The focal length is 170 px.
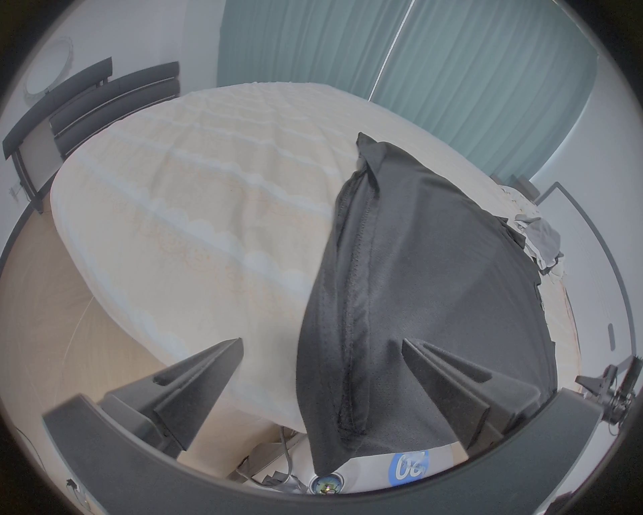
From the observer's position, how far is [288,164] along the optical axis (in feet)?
0.62

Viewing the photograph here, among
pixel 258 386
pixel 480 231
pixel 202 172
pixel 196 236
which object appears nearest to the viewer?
pixel 258 386

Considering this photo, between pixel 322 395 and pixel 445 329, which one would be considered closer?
pixel 322 395

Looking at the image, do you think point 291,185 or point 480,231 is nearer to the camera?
point 291,185

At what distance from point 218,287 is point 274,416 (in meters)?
0.09

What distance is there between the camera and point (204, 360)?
0.06 metres

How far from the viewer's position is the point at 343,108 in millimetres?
477

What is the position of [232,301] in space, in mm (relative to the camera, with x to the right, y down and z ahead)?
(-56, 27, 101)

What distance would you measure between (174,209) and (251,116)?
0.857 ft

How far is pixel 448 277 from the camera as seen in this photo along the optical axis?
0.16 meters

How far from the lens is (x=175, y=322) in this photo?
86 mm

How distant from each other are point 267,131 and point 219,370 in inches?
11.66

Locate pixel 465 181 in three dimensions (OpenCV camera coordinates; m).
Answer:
(0.475, -0.252, 0.444)

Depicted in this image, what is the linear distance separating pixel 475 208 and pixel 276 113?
473 millimetres

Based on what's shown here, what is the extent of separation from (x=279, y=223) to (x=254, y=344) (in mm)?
93

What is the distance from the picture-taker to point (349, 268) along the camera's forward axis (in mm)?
129

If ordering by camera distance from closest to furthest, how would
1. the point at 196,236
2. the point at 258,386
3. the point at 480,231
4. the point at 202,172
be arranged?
1. the point at 258,386
2. the point at 196,236
3. the point at 202,172
4. the point at 480,231

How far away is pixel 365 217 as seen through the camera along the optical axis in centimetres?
16.2

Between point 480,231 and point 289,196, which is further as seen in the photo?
point 480,231

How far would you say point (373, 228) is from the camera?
0.16 meters

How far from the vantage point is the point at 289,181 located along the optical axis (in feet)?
0.57

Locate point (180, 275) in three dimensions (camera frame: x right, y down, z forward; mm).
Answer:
(-95, 11, 97)

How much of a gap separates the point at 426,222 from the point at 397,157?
16.6 centimetres
